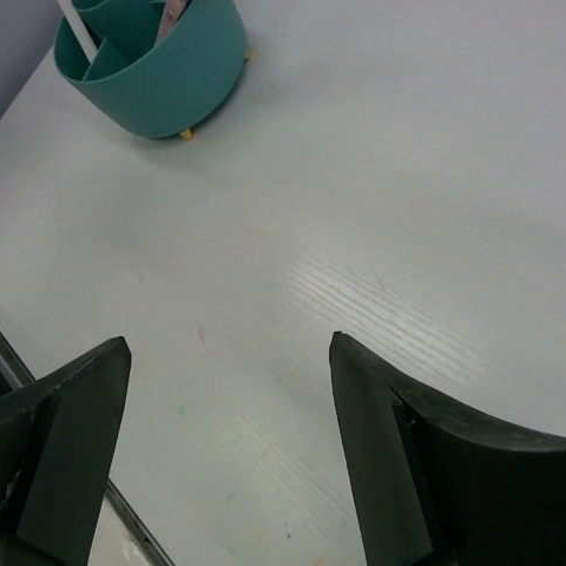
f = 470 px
> How far should I advance the hand so its fingertips are level with the teal cup at (157, 93)?
25.9 cm
> Left or right of the claw is the teal cup at (157, 93)?
left
